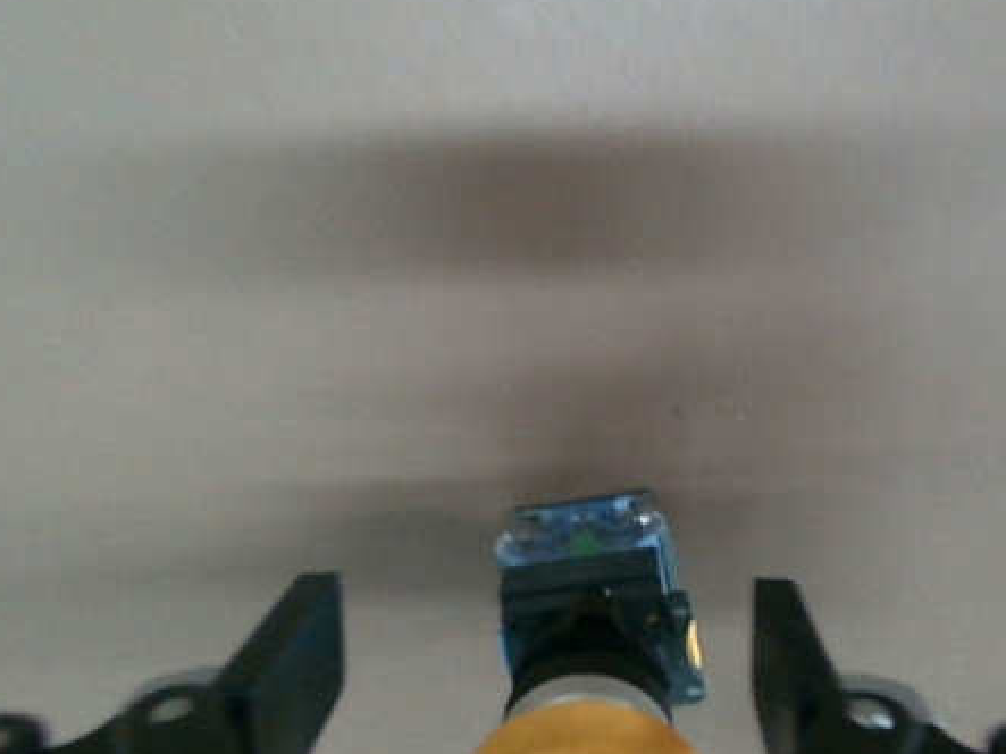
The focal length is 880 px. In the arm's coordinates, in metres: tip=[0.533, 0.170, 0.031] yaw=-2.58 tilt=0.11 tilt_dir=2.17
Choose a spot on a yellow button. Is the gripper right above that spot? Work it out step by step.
Yellow button: at (580, 748)
Spot straight below the gripper: (554, 616)
Gap right in the image ~ 0.006 m
Gap up in the image ~ 0.006 m (measured parallel to the ground, though from here the point appears below the landing spot)
Image right, in the arm's axes = (cos(yaw), sin(yaw)) = (cos(-2.58), sin(-2.58)) = (-0.846, -0.533)
Image up, in the arm's axes = (-sin(yaw), cos(yaw)) = (0.533, -0.846)
Move = gap right * image right + gap up * image up = 0.006 * (-0.846, -0.533) + 0.006 * (0.533, -0.846) = (-0.002, -0.008) m
New position = tip + move = (0.533, 0.170) + (-0.002, -0.008) = (0.531, 0.162) m
Length of the move = sqrt((-0.002)**2 + (-0.008)**2) = 0.008 m
Lined up (within 0.02 m)? 0.008 < 0.02, so yes
